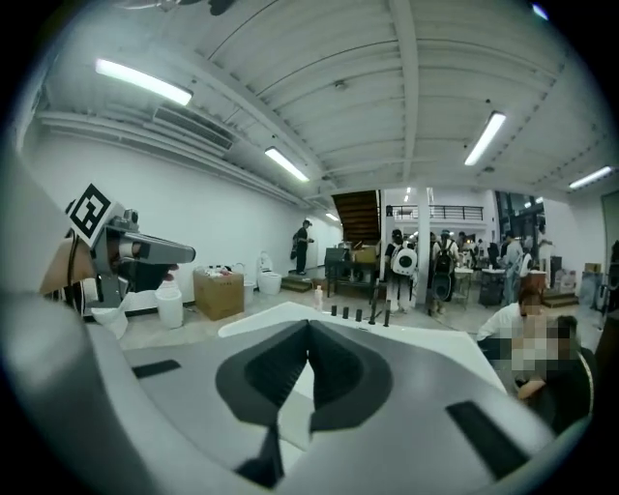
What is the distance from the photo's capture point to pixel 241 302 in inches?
90.91

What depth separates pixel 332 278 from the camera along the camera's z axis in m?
3.817

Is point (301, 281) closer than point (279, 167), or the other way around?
point (279, 167)

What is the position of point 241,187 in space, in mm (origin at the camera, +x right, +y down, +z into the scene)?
(-1676, -1461, 3175)

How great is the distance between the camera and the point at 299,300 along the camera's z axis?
3.243m

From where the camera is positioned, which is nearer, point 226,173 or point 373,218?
point 226,173

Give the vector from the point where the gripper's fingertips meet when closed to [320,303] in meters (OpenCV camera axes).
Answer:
(0.086, 0.403, 1.050)

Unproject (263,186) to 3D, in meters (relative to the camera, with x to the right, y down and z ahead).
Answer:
(-1.143, -1.487, 3.278)

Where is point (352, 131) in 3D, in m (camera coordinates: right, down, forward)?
(0.666, -1.862, 1.942)

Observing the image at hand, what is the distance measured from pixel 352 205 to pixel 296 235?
2.120 metres

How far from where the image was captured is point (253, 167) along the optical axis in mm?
3024

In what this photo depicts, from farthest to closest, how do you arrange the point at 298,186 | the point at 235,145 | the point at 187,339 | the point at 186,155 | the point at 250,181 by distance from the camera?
1. the point at 298,186
2. the point at 250,181
3. the point at 235,145
4. the point at 186,155
5. the point at 187,339

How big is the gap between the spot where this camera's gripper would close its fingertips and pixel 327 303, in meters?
3.246

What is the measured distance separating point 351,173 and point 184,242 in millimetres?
3880

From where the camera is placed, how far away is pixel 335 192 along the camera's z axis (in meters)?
3.997

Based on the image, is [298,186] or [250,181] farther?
[298,186]

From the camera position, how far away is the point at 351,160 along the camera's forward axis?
9.036ft

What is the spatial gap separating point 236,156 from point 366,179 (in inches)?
123.51

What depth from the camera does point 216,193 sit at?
263.7cm

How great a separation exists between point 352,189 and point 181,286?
4480 mm

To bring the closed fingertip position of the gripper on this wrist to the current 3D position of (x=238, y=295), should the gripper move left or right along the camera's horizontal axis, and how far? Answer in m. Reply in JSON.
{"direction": "left", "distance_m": 1.219}

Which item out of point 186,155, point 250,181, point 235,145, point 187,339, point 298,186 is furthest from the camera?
point 298,186

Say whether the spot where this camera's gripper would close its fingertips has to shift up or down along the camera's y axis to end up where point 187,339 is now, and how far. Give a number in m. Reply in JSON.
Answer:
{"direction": "down", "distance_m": 1.086}

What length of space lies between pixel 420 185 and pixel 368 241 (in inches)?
93.21

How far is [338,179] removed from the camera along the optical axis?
3662 mm

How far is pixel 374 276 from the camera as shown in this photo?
3.420 m

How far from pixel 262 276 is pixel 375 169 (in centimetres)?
371.7
